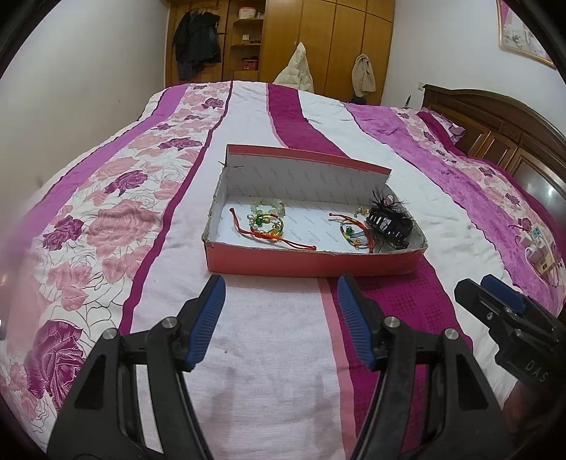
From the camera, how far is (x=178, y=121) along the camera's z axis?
70.0cm

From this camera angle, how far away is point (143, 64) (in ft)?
5.314

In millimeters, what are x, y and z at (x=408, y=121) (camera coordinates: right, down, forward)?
(855, -691, 1131)

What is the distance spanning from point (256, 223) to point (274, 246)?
0.147ft

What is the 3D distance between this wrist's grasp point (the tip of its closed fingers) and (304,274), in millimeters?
101

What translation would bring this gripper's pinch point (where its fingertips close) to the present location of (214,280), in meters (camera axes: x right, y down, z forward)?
(-0.033, -0.007, -0.024)

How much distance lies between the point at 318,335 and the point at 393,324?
128 millimetres

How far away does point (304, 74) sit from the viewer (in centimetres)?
199.0

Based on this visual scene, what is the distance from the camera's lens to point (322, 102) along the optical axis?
3.489ft

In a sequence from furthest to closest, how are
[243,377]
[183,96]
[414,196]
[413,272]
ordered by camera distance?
[183,96], [414,196], [413,272], [243,377]

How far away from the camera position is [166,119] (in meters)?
0.743

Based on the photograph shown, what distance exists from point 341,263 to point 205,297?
0.519 feet

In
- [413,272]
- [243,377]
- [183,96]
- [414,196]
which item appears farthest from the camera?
[183,96]

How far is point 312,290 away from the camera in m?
0.221

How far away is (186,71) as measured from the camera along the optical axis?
217.6cm

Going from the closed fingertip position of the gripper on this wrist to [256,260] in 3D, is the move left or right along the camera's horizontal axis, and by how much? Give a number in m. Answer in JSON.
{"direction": "left", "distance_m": 0.022}

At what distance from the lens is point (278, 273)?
224mm

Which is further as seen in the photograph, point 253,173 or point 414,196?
point 414,196

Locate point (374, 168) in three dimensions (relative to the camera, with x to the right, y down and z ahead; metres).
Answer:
(0.154, -0.092, 0.319)

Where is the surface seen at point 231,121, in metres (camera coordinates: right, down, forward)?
(-0.179, -0.390, 0.733)

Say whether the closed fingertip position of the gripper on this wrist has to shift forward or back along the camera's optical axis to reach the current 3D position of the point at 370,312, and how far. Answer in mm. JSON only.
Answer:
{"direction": "back", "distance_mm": 51}

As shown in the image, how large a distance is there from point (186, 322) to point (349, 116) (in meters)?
1.197

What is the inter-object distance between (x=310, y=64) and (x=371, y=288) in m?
2.609

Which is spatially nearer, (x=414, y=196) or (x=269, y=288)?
(x=269, y=288)

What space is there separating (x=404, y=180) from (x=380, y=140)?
45.9 cm

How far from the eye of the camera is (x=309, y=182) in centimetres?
33.9

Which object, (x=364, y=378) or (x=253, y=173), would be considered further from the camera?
(x=253, y=173)
